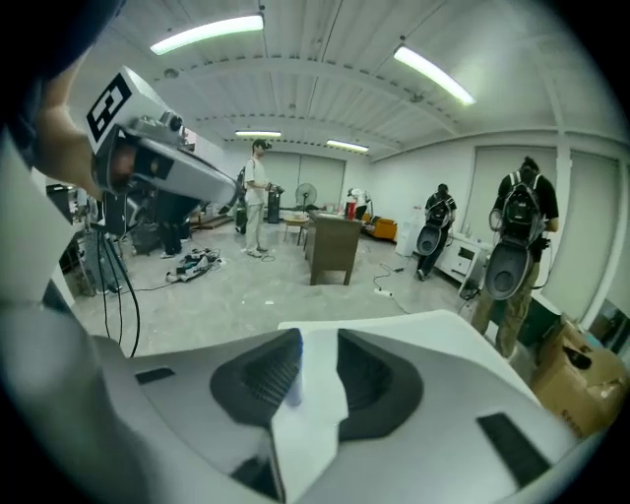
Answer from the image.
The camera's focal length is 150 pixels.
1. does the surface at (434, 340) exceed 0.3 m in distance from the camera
yes
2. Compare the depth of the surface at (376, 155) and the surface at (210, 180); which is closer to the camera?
Pretty sure it's the surface at (210, 180).
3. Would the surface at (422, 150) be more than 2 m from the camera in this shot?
yes
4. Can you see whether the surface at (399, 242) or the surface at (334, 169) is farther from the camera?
It would be the surface at (334, 169).
